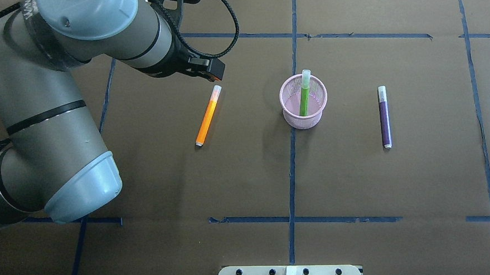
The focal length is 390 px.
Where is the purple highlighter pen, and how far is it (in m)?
(382, 91), 0.852 m
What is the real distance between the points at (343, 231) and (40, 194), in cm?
52.6
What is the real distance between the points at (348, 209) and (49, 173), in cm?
53.4
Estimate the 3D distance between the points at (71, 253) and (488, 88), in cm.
90.5
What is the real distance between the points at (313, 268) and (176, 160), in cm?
33.9
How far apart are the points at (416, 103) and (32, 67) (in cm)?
69.3
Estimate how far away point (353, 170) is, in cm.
79.1
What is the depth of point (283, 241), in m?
0.739
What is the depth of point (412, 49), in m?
0.889
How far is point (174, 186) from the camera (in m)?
0.775
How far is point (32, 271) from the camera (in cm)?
71.5
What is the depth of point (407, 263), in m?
0.732
